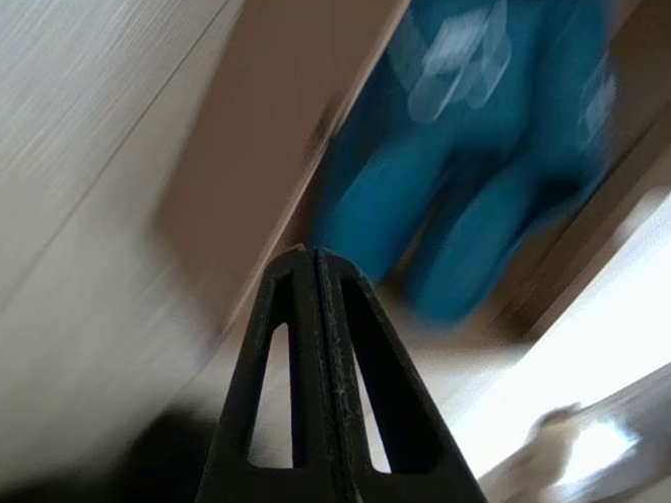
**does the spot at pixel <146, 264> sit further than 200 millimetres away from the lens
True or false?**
true

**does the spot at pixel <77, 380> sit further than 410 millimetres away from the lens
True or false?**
true

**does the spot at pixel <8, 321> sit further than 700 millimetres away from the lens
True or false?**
false

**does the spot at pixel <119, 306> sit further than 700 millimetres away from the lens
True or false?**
false

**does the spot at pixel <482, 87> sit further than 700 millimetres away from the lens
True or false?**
false

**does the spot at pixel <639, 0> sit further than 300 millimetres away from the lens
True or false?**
true

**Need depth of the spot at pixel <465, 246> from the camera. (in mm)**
500

